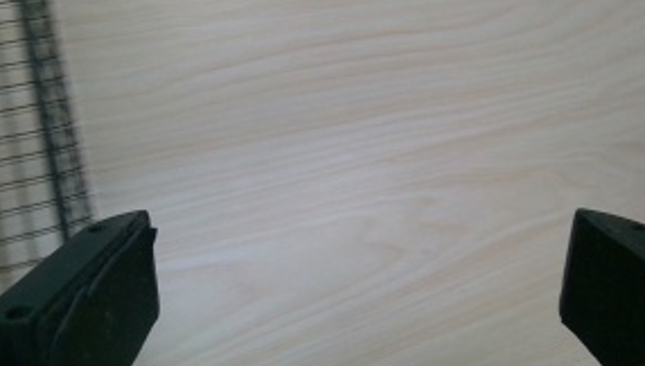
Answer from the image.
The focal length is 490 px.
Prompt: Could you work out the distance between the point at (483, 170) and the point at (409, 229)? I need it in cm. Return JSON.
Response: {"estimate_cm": 6.4}

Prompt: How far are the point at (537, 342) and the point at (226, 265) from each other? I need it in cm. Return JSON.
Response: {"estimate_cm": 17.3}

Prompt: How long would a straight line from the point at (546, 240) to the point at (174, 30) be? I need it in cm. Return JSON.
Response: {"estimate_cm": 24.8}

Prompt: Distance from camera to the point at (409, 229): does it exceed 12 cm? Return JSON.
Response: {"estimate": true}

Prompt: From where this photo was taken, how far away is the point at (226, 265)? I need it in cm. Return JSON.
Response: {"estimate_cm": 24.1}

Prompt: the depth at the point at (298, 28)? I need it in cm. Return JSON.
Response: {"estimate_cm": 30.0}

